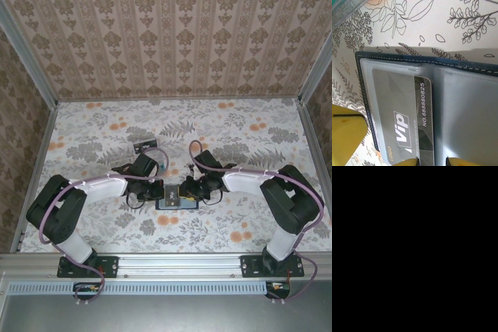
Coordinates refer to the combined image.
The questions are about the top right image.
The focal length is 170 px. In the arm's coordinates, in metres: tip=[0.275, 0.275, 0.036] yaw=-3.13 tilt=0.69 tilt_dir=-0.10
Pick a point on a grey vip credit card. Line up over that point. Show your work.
Grey vip credit card: at (405, 127)
Spot straight below the gripper: (445, 154)
Offset right in the picture ≈ -0.032 m
Offset up in the picture ≈ 0.008 m
Picture right, in the arm's axes = (cos(yaw), sin(yaw)) = (cos(-3.13), sin(-3.13)) = (-1.000, -0.012)
Picture up, in the arm's axes = (-sin(yaw), cos(yaw)) = (0.012, -1.000)
Move = offset right × picture right + offset up × picture up = -0.032 × (-1.000, -0.012) + 0.008 × (0.012, -1.000) = (0.032, -0.008) m
Target = tip + move = (0.275, 0.275) + (0.032, -0.008) = (0.307, 0.267) m
Length of the move = √(0.032² + (-0.008)²) = 0.033 m
Lined up already (within 0.02 m)? 0.033 ≥ 0.02, so no
